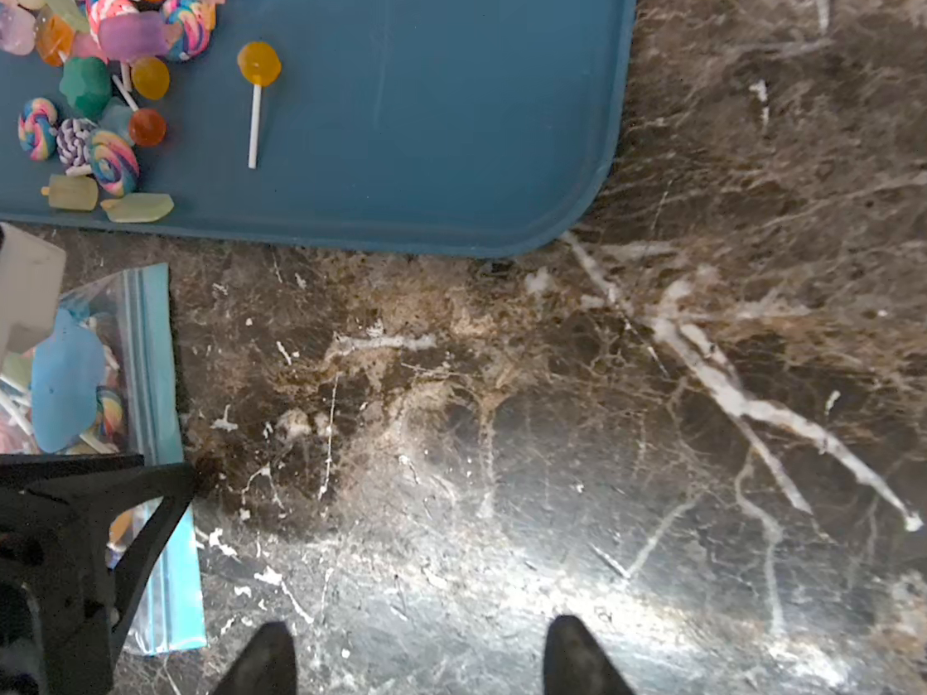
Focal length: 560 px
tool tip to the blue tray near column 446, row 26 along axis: 0.149 meters.
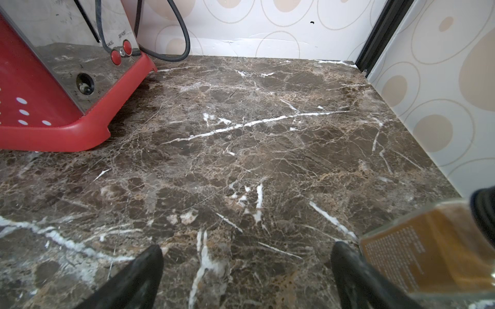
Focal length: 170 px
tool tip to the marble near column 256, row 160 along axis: 0.122 meters.
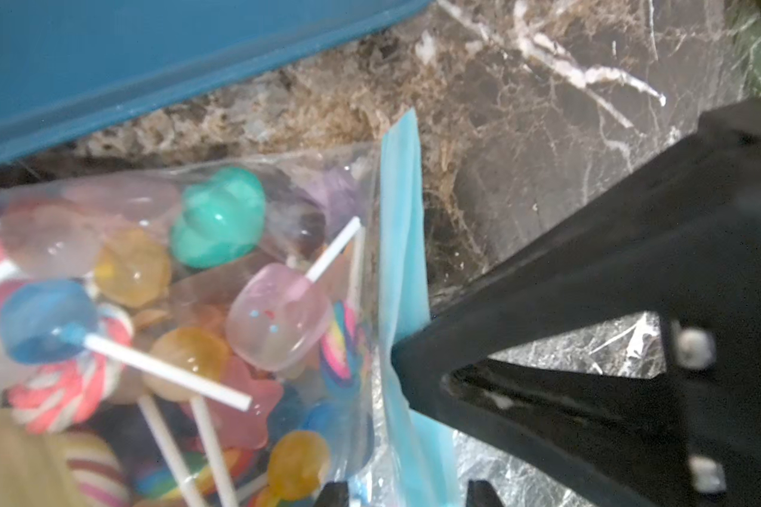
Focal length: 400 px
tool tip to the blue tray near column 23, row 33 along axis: 0.033 meters.
